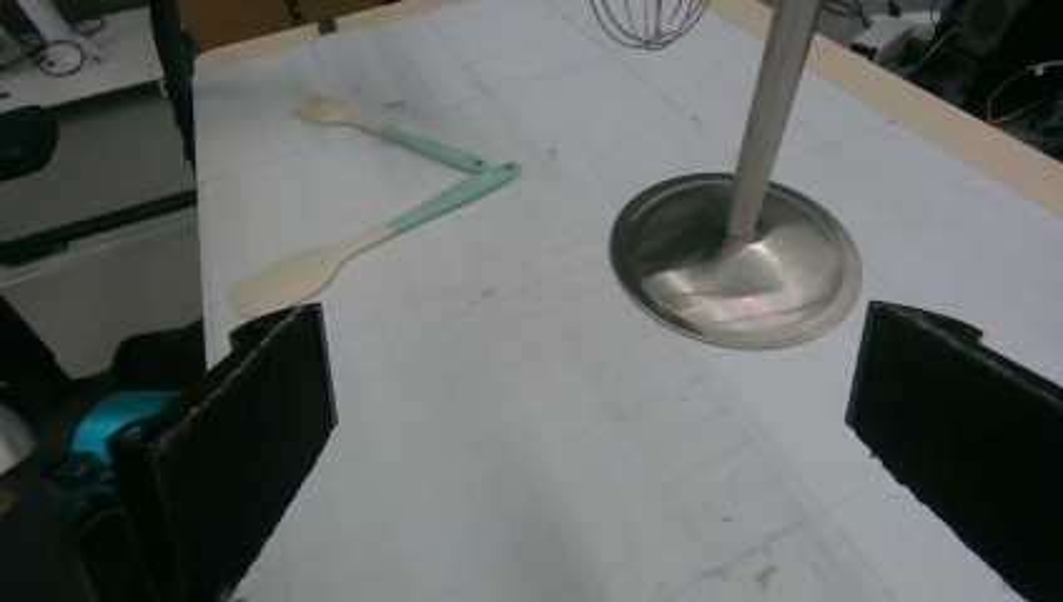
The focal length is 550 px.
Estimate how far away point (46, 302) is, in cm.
121.2
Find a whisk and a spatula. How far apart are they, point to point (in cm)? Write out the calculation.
Whisk: pixel (648, 26), depth: about 53.5 cm
Spatula: pixel (287, 282), depth: about 34.4 cm
Gap in the image plane: about 37.3 cm
Depth gap = 53.5 - 34.4 = 19.1 cm
Straight-line distance = sqrt(gap in the image plane^2 + depth gap^2) = sqrt(37.3^2 + 19.1^2) = 41.9 cm
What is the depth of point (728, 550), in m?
0.226
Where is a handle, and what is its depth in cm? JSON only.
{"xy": [490, 181], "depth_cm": 38.8}
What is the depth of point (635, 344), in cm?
29.6
